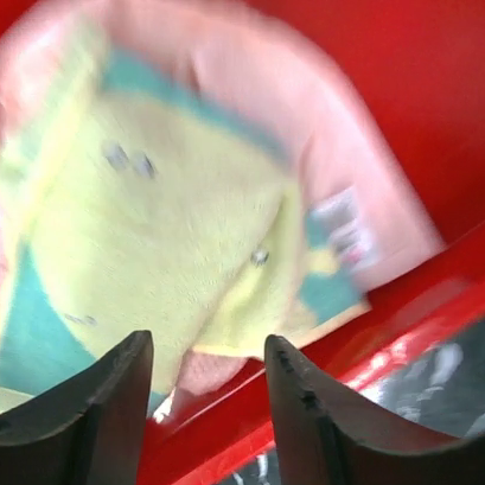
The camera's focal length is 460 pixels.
The red tray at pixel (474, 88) lies at roughly 0.260 m from the camera.
The teal-and-pale-yellow terry towel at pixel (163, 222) lies at roughly 0.229 m from the camera.
The horizontal offset in the image from the tool tip to the red tray is 0.149 m right.
The off-center distance of the teal-and-pale-yellow terry towel from the gripper centerline is 0.024 m left.
